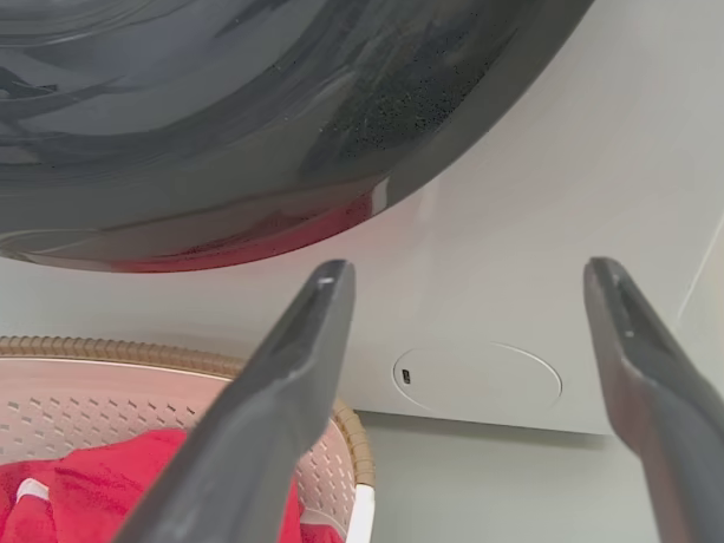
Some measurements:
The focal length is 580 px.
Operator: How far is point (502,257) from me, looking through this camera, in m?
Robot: It's 0.305 m away.
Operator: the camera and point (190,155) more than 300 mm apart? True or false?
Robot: false
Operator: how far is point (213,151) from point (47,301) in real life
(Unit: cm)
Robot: approx 22.9 cm
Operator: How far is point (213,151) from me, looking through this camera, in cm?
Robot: Maybe 24.9 cm.
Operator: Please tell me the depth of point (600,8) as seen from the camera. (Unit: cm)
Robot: About 19.8 cm from the camera.
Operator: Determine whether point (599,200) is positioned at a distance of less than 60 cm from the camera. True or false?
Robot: true
